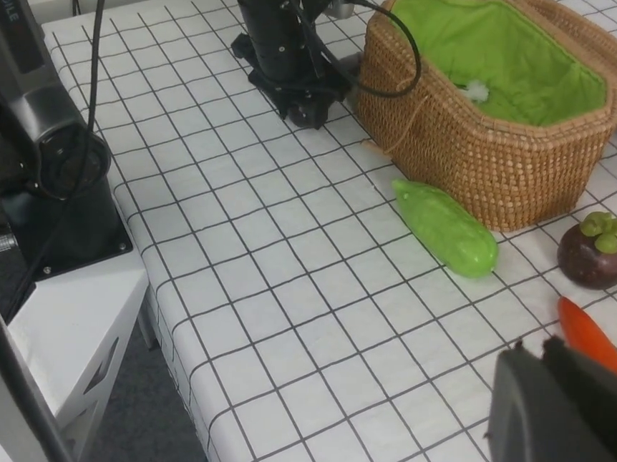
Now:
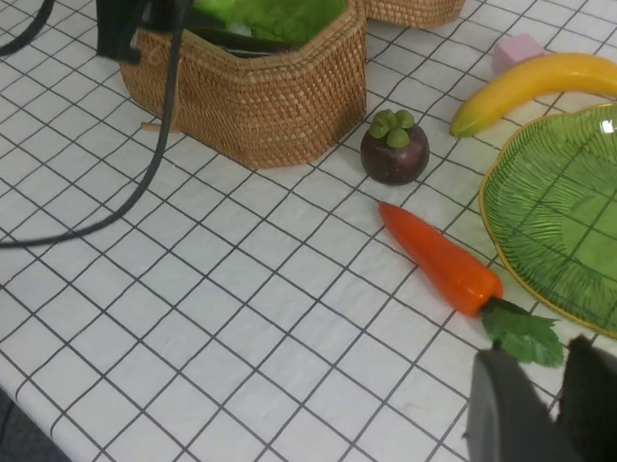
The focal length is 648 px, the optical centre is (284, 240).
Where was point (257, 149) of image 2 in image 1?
[460, 200]
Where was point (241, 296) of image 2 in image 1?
[397, 327]
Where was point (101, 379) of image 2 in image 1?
[250, 346]
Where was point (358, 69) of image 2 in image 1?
[589, 164]
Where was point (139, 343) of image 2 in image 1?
[291, 329]
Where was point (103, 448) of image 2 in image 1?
[233, 405]
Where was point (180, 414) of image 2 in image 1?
[308, 407]
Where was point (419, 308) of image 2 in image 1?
hidden
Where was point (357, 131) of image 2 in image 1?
[560, 221]
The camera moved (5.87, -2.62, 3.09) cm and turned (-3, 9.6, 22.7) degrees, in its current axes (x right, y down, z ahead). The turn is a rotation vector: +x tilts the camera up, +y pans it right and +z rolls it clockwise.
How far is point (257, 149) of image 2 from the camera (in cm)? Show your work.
Match in image 1: (460, 200)
Lens distortion: small
With the camera's turn undone = (460, 200) rotated by (3, -9.6, -22.7) degrees = (316, 126)
Shift in x = 316 - 257 = 59 px
Pixels from centre = 316 - 284 = 32 px
Depth = (focal length * move right - pixels from centre * move ahead) / shift = (648 * 5.87 - 32 * 3.09) / 59 = (3803.76 - 98.88) / 59 = 3704.88 / 59 = 62.8 cm
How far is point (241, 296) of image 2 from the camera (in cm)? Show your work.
Match in image 1: (397, 327)
Lens distortion: small
With the camera's turn undone = (397, 327) rotated by (3, -9.6, -22.7) degrees = (307, 264)
Shift in x = 307 - 241 = 66 px
Pixels from centre = 307 - 284 = 23 px
Depth = (focal length * move right - pixels from centre * move ahead) / shift = (648 * 5.87 - 23 * 3.09) / 66 = (3803.76 - 71.07) / 66 = 3732.69 / 66 = 56.6 cm
